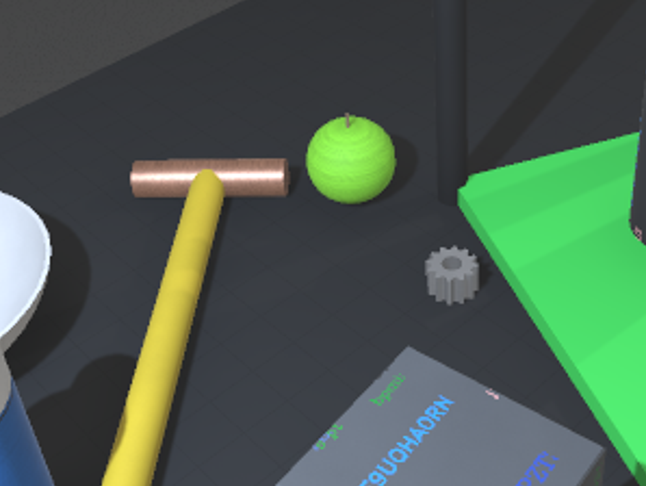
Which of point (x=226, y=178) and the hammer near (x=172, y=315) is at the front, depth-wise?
The hammer near (x=172, y=315)
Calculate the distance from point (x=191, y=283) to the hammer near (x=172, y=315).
Around 3.3 centimeters
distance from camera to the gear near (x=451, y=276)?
Around 65.3 centimeters
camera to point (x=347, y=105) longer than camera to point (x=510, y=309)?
Yes
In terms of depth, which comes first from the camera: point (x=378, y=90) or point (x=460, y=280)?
Point (x=460, y=280)
